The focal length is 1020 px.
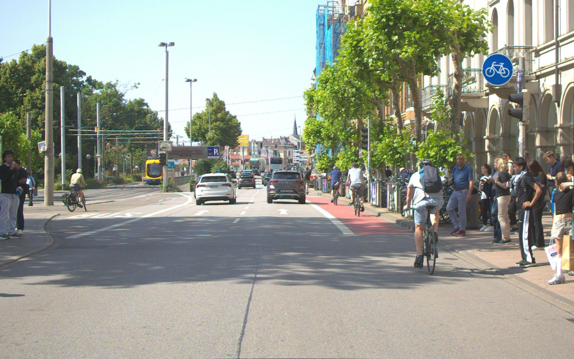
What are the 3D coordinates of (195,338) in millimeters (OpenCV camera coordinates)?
(-800, 1448, 9202)

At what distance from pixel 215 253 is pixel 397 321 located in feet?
26.5

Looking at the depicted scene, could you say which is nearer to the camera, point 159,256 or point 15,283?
point 15,283

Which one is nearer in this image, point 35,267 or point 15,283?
point 15,283

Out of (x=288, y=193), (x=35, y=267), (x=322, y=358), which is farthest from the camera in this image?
(x=288, y=193)

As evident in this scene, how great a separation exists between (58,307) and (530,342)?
5.00 meters

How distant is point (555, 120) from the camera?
33.4 m

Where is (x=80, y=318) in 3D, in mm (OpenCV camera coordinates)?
(-2063, 1427, 10345)

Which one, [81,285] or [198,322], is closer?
[198,322]

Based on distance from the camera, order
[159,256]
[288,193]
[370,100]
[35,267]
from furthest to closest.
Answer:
[370,100] > [288,193] > [159,256] > [35,267]

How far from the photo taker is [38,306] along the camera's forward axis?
11.4 metres

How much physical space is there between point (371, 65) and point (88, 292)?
26.1m

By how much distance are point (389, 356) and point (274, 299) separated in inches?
139

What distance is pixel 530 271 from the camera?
51.5 ft

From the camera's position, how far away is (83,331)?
9.58 m

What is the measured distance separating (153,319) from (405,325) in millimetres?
2512

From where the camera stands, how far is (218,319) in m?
10.3

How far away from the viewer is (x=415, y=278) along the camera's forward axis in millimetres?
14637

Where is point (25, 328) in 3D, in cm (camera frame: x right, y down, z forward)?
(-248, 144, 978)

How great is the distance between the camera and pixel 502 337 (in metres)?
9.73

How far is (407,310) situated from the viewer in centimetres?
1129

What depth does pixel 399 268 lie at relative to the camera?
631 inches

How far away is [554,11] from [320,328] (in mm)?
25464
